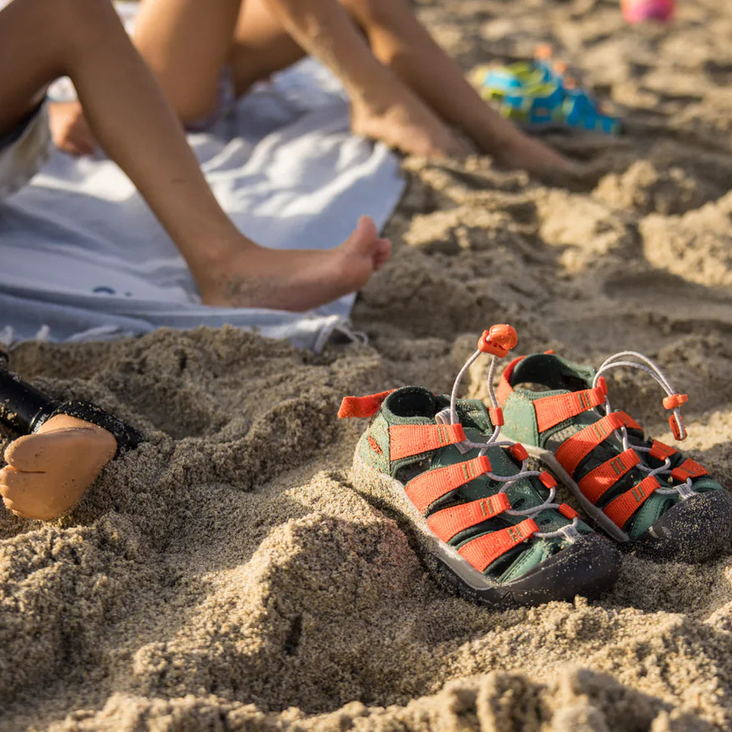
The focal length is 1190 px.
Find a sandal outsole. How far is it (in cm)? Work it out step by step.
Position in the image: (523, 591)
Edge pixels: (353, 484), (604, 591)
Apparent size = sqrt((604 - 353)^2 + (591 - 484)^2) = 273 px
True size: about 16.1 cm
Distance = focal length * true size / apparent size = 1190 * 16.1 / 273 = 70.2 cm
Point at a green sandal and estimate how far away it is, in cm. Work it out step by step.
Position in the image: (475, 496)
Edge pixels: (375, 396), (572, 596)
Apparent size = sqrt((572 - 375)^2 + (596 - 396)^2) = 281 px
True size: about 17.5 cm
Distance = focal length * true size / apparent size = 1190 * 17.5 / 281 = 74.1 cm
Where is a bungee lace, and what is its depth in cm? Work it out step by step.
Position in the image: (465, 445)
Edge pixels: (477, 343), (542, 536)
Apparent size = sqrt((542 - 477)^2 + (536 - 343)^2) = 204 px
True size: about 13.3 cm
Distance = focal length * true size / apparent size = 1190 * 13.3 / 204 = 77.6 cm
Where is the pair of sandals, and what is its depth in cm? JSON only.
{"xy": [521, 475], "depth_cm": 74.8}
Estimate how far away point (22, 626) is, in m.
0.657
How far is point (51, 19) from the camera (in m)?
0.943
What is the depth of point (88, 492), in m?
0.773
